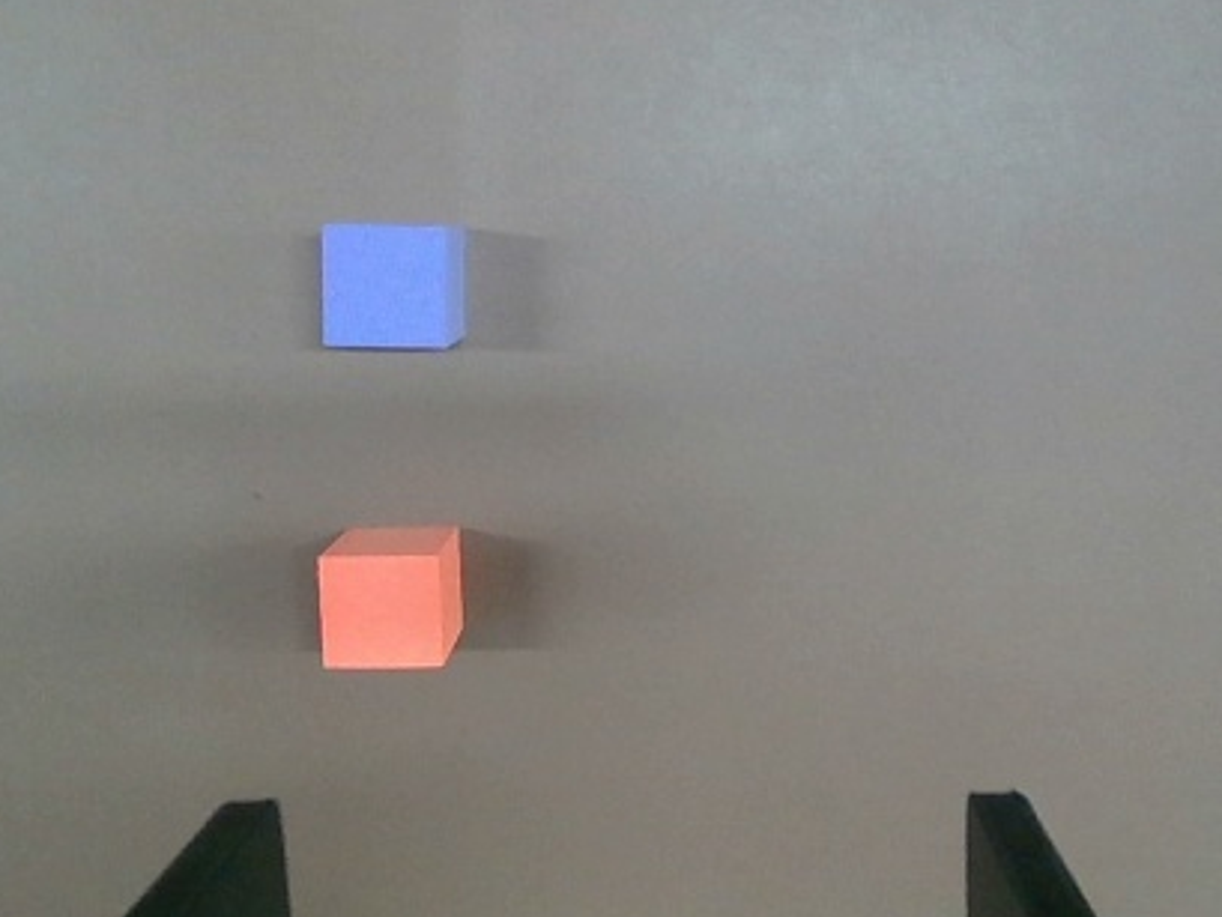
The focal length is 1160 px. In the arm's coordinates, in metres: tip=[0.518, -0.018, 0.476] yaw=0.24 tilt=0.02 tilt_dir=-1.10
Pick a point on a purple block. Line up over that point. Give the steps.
Purple block: pixel (392, 288)
Spot straight below the gripper: (671, 385)
Offset right in the picture ≈ -0.136 m
Offset up in the picture ≈ 0.059 m
Picture right, in the arm's axes = (cos(yaw), sin(yaw)) = (cos(0.24), sin(0.24)) = (0.971, 0.238)
Picture up, in the arm's axes = (-sin(yaw), cos(yaw)) = (-0.238, 0.971)
Move = offset right × picture right + offset up × picture up = -0.136 × (0.971, 0.238) + 0.059 × (-0.238, 0.971) = (-0.146, 0.025) m
Goal = tip + move = (0.518, -0.018) + (-0.146, 0.025) = (0.372, 0.007) m
Length of the move = √((-0.146)² + 0.025²) = 0.148 m
Lined up before moving (within 0.02 m)? 0.148 ≥ 0.02, so no
